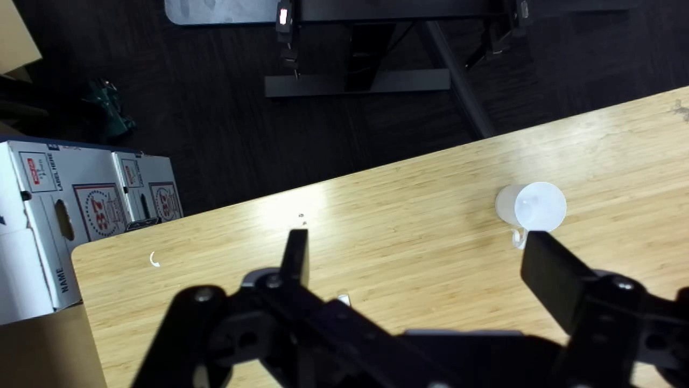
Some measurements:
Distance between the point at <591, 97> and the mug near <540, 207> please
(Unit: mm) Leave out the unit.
1057
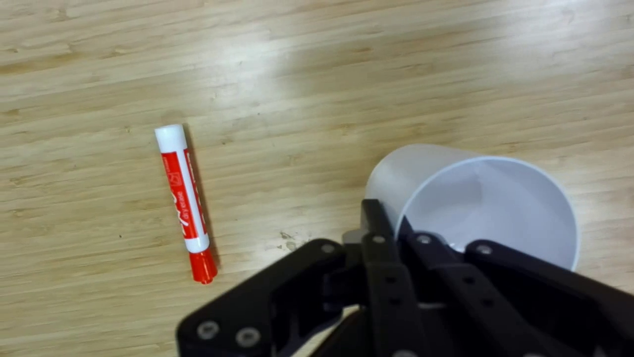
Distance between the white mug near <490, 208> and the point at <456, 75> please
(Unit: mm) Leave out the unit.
98
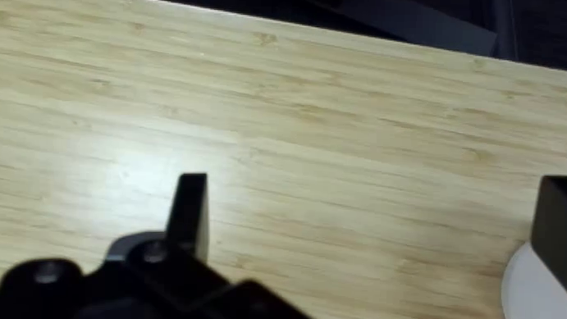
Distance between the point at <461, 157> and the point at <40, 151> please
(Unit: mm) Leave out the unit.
219
